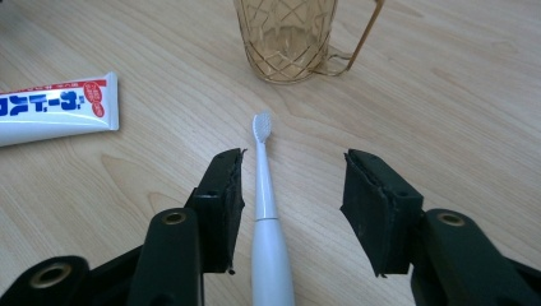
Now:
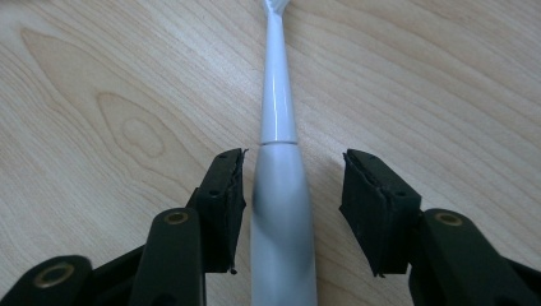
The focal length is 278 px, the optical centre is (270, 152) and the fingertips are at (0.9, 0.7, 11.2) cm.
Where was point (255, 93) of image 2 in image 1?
[250, 189]
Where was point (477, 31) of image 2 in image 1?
[382, 145]
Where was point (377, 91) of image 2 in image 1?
[326, 183]
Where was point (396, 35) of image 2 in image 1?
[334, 148]
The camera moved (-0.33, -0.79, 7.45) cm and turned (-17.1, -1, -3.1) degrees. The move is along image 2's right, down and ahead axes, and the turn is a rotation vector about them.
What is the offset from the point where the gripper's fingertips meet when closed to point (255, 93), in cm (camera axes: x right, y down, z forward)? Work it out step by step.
Same point in image 1: (250, 189)
Lens distortion: small
Corrected for the turn = (250, 189) rotated by (17.1, 1, 3.1) degrees = (255, 104)
Disparity in y = 104 - 93 = 11 px
Pixels from centre = 104 - 152 = -48 px
Depth = (focal length * move down - pixels from centre * move ahead) / disparity = (278 * (-0.79) - (-48) * 7.45) / 11 = (-219.62 - (-357.6)) / 11 = 137.98 / 11 = 12.5 cm
Right of the camera = (x - centre x) * depth / focal length = (255 - 270) * 12.5 / 278 = -0.7 cm
Down from the camera = (y - centre y) * depth / focal length = (93 - 152) * 12.5 / 278 = -2.7 cm
Offset = (right, down, depth) - fingertips = (-0.7, -2.7, 12.5) - (0.9, 0.7, 11.2) = (-1.6, -3.4, 1.3) cm
Is that point where the fingertips would close? no
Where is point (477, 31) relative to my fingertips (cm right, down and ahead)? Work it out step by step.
Same point in image 1: (382, 145)
Lens distortion: small
Corrected for the turn = (382, 145) rotated by (17.1, 1, 3.1) degrees = (396, 65)
Disparity in x = 396 - 477 = -81 px
Pixels from centre = 396 - 270 = 126 px
Depth = (focal length * move right - pixels from centre * move ahead) / disparity = (278 * (-0.33) - 126 * 7.45) / (-81) = (-91.74 - 938.7) / (-81) = -1030.44 / (-81) = 12.7 cm
Right of the camera ≈ 9.6 cm
Down from the camera ≈ -5.6 cm
Offset = (right, down, depth) - fingertips = (9.6, -5.6, 12.7) - (0.9, 0.7, 11.2) = (8.7, -6.3, 1.5) cm
Is that point where the fingertips would close? no
